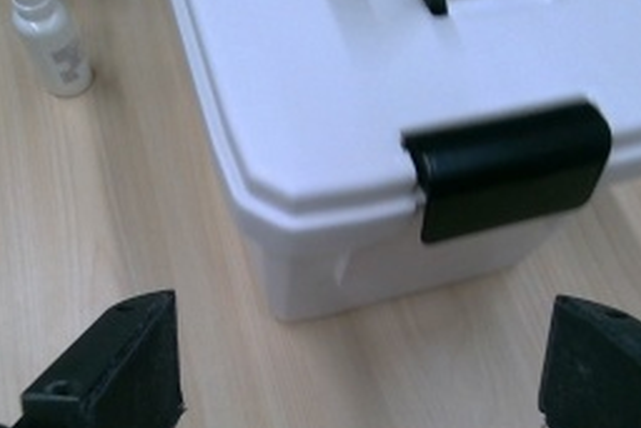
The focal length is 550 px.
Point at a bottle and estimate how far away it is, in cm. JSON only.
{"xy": [51, 43], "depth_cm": 30.4}
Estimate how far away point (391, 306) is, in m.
0.308
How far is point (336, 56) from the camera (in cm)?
18.4
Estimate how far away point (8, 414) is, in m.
0.273
